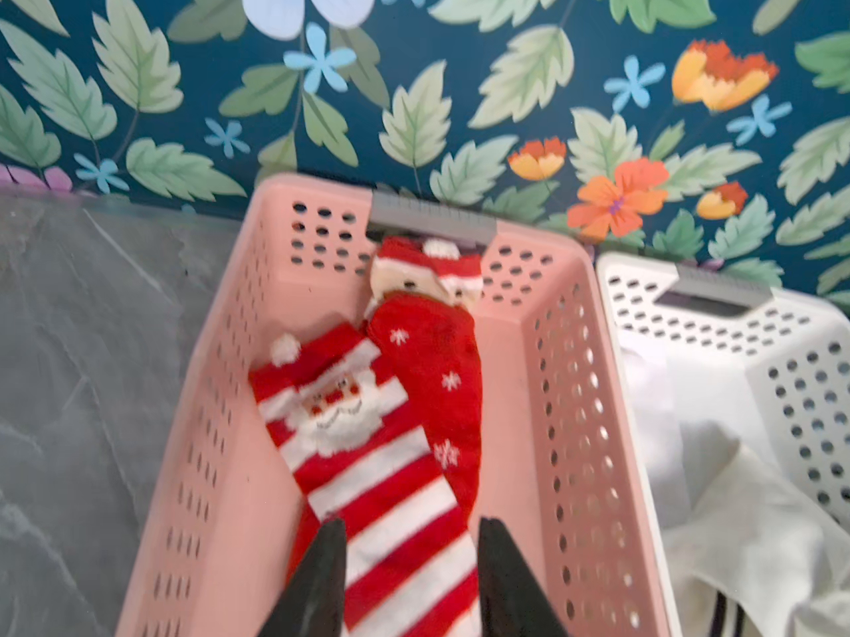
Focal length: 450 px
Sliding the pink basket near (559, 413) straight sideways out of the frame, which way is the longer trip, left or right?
Left
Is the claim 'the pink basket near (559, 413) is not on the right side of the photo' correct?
No
